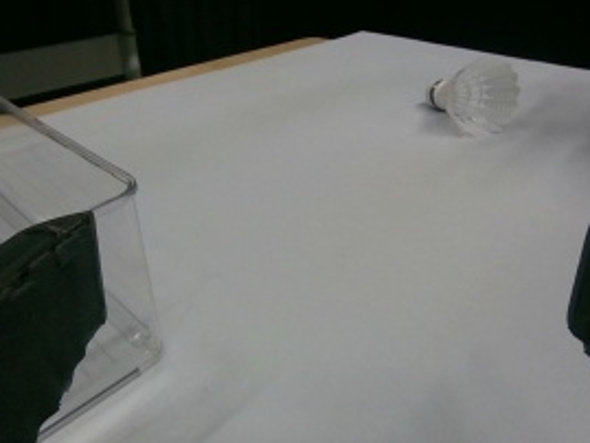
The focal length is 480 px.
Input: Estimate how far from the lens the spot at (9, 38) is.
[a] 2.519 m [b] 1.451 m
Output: b
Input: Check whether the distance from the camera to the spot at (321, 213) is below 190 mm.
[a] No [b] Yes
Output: a
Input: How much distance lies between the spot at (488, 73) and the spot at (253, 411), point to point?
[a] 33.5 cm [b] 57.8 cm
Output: a
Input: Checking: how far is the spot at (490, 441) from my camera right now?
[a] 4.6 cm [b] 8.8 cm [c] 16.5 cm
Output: c
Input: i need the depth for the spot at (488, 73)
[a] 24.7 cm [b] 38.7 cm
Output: b
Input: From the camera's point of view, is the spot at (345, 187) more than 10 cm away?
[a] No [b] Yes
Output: b
